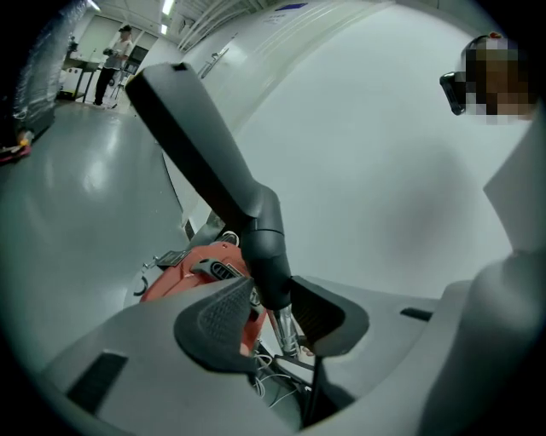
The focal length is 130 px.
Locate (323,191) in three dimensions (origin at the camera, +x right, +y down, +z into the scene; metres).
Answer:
(0.138, -0.066, 0.333)

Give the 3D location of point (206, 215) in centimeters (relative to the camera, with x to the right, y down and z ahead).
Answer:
(-31.7, 0.2, 58.0)

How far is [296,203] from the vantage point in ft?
1.217

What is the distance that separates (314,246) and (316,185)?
0.563 ft

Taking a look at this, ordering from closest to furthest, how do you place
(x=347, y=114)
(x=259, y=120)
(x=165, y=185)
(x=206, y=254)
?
1. (x=206, y=254)
2. (x=347, y=114)
3. (x=259, y=120)
4. (x=165, y=185)

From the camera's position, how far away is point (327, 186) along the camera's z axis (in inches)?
12.92

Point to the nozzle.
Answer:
(206, 163)

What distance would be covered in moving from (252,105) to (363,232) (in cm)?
62.1

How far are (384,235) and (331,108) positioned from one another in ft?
1.285

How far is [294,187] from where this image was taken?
1.222 feet

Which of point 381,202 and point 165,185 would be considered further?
point 165,185

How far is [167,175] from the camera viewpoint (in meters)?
0.897

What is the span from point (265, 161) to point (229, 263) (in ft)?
1.104

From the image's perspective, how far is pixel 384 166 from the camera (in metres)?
0.254

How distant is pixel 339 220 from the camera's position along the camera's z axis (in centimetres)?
31.4

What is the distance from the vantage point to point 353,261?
29.4cm

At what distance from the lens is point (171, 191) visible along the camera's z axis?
0.824 metres

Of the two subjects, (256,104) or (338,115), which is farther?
(256,104)
